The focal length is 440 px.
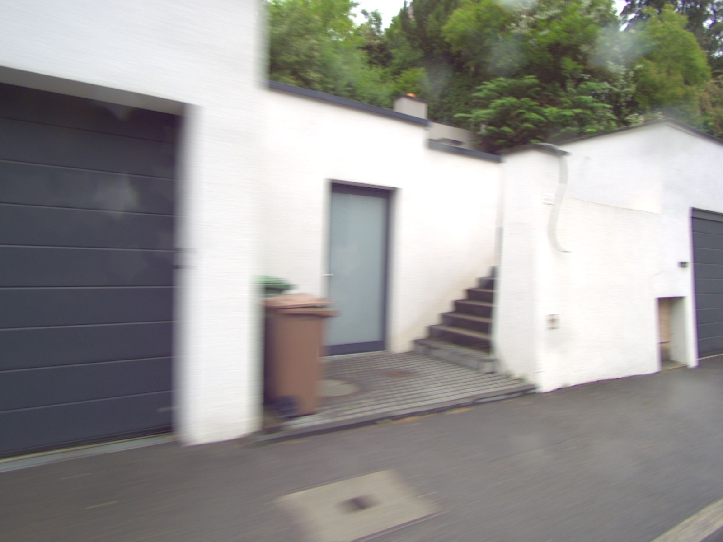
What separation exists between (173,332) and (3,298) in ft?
3.34

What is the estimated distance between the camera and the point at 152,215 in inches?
124

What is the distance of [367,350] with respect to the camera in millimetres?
6275

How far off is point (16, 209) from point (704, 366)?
8.76 meters

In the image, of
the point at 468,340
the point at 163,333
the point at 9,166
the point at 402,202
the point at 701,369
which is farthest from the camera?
the point at 701,369

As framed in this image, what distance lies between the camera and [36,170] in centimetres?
274

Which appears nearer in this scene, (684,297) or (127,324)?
(127,324)

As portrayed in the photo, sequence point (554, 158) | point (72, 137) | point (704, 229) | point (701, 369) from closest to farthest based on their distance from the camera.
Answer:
point (72, 137)
point (554, 158)
point (701, 369)
point (704, 229)

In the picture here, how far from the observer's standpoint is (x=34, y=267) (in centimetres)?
273

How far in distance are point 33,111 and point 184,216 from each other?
1.07 meters

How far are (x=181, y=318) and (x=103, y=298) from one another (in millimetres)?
531

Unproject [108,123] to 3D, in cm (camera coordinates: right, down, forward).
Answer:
(-168, -94, 290)

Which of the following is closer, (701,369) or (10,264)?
(10,264)

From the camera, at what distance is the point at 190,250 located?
298 centimetres

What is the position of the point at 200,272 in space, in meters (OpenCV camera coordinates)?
(-1.11, 0.01, 3.01)

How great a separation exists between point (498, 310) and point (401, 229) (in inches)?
68.9

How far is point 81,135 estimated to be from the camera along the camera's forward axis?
2.84m

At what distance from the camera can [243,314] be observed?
320cm

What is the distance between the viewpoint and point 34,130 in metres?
2.72

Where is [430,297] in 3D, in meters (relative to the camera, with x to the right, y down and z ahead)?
(1.01, 0.38, 6.65)

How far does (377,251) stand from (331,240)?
0.75m

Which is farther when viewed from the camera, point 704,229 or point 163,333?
point 704,229

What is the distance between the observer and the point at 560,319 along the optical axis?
5.22 metres
